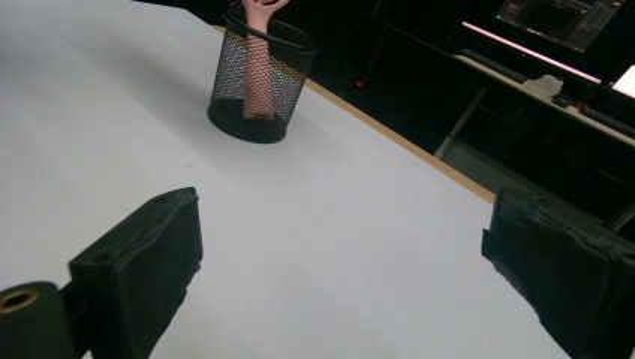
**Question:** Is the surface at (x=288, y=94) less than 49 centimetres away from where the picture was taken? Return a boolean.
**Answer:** true

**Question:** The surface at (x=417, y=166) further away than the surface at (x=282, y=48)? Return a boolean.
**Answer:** true

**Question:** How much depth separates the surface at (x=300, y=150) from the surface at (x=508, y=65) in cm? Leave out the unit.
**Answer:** 109.2

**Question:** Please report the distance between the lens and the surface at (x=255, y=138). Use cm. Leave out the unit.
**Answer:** 31.2

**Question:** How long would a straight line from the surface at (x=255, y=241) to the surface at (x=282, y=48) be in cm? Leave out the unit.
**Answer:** 15.7

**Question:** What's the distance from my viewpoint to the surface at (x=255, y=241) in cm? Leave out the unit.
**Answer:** 21.2

